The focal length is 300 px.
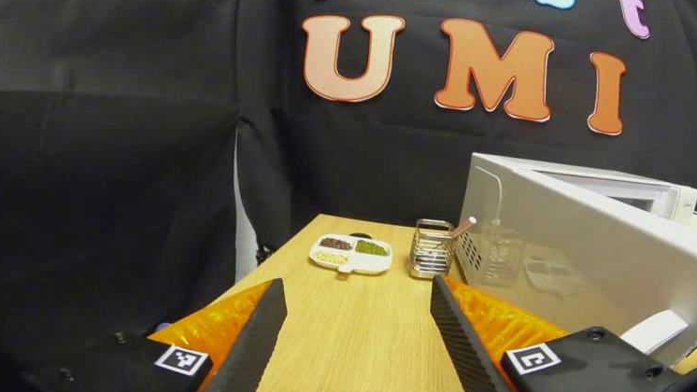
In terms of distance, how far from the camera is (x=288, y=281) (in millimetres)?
458

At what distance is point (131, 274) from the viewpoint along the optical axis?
1.912 ft

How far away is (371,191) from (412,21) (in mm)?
630

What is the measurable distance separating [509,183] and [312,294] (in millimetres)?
342

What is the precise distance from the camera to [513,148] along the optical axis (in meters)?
0.791

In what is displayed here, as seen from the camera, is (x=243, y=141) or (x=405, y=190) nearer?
(x=405, y=190)

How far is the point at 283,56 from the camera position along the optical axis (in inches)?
36.64

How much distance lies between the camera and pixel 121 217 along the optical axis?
55.5 cm

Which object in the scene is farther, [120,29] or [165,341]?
[120,29]

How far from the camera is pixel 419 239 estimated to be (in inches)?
21.84

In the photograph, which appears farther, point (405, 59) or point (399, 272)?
point (405, 59)

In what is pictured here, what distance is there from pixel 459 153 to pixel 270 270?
0.640 metres

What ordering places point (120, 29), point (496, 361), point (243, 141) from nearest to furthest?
1. point (496, 361)
2. point (120, 29)
3. point (243, 141)

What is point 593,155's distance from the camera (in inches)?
28.97

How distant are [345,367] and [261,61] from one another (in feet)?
3.461

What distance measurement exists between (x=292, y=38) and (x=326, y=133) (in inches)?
15.99

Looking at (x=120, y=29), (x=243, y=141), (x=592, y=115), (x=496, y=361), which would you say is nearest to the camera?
(x=496, y=361)

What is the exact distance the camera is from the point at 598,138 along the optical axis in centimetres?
71.7

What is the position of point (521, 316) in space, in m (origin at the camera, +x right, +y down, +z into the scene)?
(0.072, 0.062, 0.103)

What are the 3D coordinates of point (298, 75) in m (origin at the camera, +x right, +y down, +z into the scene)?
(-0.170, -0.452, 0.908)

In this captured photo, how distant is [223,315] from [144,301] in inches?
29.85

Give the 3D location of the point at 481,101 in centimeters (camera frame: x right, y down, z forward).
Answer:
(39.2, -30.4, 77.1)

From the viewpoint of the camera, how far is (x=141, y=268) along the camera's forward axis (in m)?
0.617
